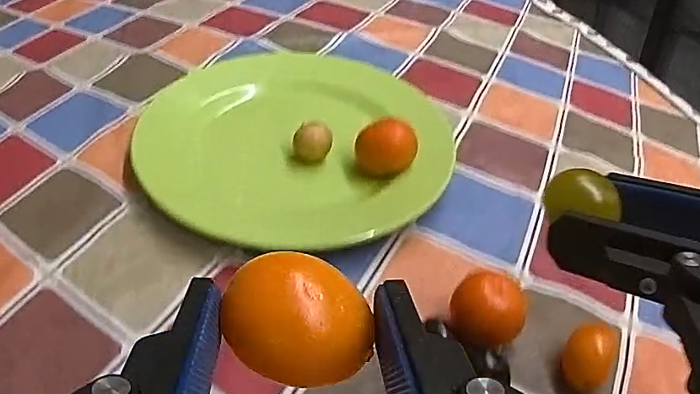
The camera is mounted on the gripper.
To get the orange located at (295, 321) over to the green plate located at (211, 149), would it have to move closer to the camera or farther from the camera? Farther
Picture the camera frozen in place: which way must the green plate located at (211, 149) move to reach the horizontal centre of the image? Right
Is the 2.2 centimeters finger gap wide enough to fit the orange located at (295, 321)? No
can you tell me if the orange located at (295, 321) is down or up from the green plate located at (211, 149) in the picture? Down
